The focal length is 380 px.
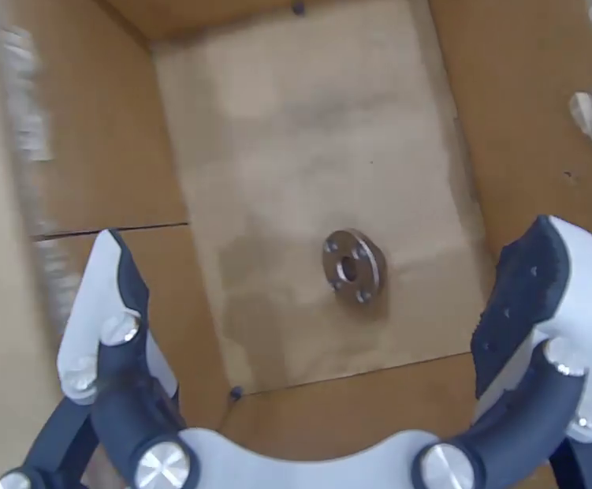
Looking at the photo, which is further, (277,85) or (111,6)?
(277,85)

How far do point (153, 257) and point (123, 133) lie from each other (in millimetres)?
75

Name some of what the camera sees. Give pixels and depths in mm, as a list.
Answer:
- small round metal disc [355,276]: 262 mm

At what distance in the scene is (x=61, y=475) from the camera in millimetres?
77

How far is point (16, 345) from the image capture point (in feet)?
0.483

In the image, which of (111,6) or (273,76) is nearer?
(111,6)

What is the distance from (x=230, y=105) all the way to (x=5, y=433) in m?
0.231

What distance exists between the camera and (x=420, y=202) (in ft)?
0.907

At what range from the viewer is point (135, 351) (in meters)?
0.085

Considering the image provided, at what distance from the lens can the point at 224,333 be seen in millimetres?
302

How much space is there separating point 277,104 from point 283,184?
6.1 centimetres

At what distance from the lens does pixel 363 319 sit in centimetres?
28.9

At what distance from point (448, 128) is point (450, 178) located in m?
0.038

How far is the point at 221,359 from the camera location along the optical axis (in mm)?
297

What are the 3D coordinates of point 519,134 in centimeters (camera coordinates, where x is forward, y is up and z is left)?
(19.3, 6.0, -12.2)

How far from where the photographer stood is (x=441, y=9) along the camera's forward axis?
24.2 centimetres

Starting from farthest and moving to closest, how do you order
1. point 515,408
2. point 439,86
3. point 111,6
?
1. point 439,86
2. point 111,6
3. point 515,408

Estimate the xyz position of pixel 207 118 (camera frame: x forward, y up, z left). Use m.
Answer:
(0.288, 0.096, 0.069)
